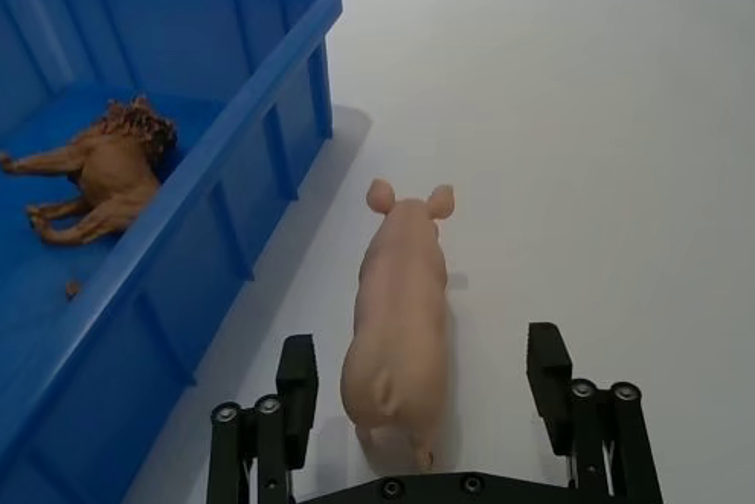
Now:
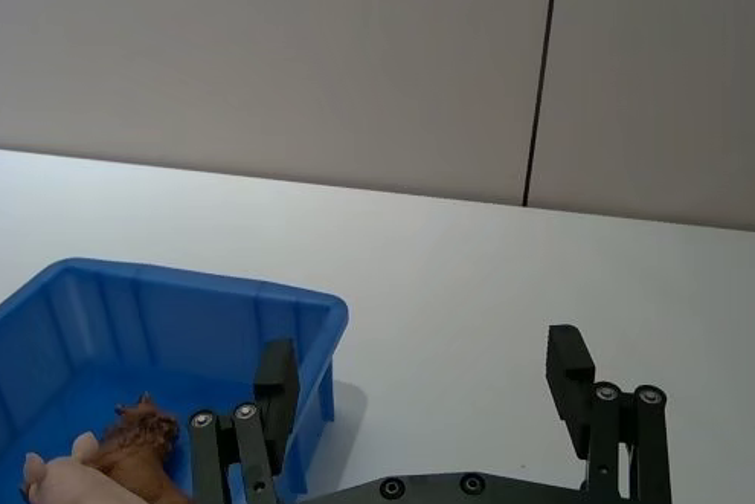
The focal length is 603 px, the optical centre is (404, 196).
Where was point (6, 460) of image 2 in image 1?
out of view
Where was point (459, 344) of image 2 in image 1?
[480, 74]
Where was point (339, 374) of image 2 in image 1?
[341, 100]
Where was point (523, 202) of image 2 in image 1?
out of view
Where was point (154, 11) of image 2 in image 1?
out of view
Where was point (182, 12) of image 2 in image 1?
out of view
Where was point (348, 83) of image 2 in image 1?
out of view
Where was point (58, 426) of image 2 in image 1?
[36, 142]
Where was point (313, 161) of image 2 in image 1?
out of view
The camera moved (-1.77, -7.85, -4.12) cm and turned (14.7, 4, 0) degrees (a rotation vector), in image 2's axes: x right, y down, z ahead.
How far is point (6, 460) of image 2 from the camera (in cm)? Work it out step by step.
Same point in image 1: out of view, so can't triangulate
Depth: about 30.8 cm
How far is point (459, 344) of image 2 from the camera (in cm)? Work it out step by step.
Same point in image 1: (480, 74)
Lens distortion: small
With the camera's turn undone = (480, 74) rotated by (-14.7, -4, 0) degrees = (436, 231)
Disparity in y = 231 - 344 = -113 px
Pixels from centre = 231 - 196 = 35 px
Depth = (focal length * move down - pixels from centre * move ahead) / disparity = (603 * (-7.85) - 35 * (-4.12)) / (-113) = (-4733.55 - (-144.2)) / (-113) = -4589.35 / (-113) = 40.6 cm
